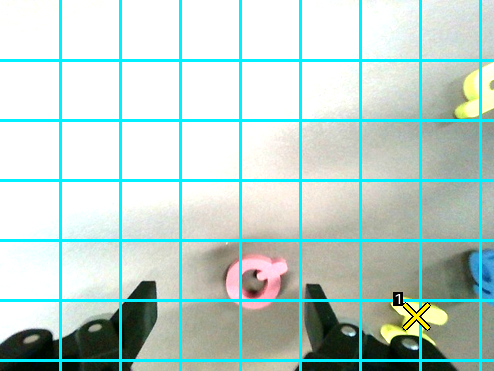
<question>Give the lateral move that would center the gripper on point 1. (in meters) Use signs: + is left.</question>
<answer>-0.112</answer>
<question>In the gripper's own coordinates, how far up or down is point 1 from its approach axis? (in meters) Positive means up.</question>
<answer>-0.017</answer>
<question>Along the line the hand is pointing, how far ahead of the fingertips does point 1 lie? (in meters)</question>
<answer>0.016</answer>
